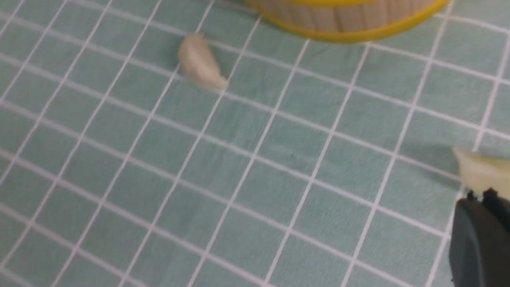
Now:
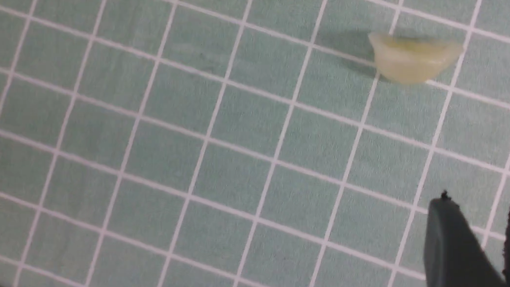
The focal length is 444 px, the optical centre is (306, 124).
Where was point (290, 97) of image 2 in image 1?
[372, 200]
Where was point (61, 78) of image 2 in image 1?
[168, 165]
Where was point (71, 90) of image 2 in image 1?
[175, 175]
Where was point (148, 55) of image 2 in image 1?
[245, 152]
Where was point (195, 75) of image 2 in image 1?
[285, 173]
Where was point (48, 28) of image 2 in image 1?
[167, 122]
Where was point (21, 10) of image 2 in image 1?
[146, 109]
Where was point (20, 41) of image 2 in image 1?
[142, 131]
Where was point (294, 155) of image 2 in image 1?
[374, 257]
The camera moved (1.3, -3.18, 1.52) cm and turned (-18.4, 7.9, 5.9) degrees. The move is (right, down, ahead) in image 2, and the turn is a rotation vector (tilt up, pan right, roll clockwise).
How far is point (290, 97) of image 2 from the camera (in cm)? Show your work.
Same point in image 1: (372, 200)
Lens distortion: small
With the camera's turn undone = (372, 200) rotated by (18.4, -7.9, -5.9) degrees = (310, 52)
Shift in y = 52 − 97 = -45 px
Pixels from centre = 52 − 124 = -72 px
Depth = (focal length × move down − pixels from centre × move ahead) / shift = (444 × (-3.18) − (-72) × 1.52) / (-45) = (-1411.92 − (-109.44)) / (-45) = -1302.48 / (-45) = 28.9 cm
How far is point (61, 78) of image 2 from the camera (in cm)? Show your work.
Same point in image 1: (168, 165)
Lens distortion: small
With the camera's turn undone = (168, 165) rotated by (18.4, -7.9, -5.9) degrees = (92, 37)
Shift in y = 37 − 78 = -41 px
Pixels from centre = 37 − 124 = -87 px
Depth = (focal length × move down − pixels from centre × move ahead) / shift = (444 × (-3.18) − (-87) × 1.52) / (-41) = (-1411.92 − (-132.24)) / (-41) = -1279.68 / (-41) = 31.2 cm
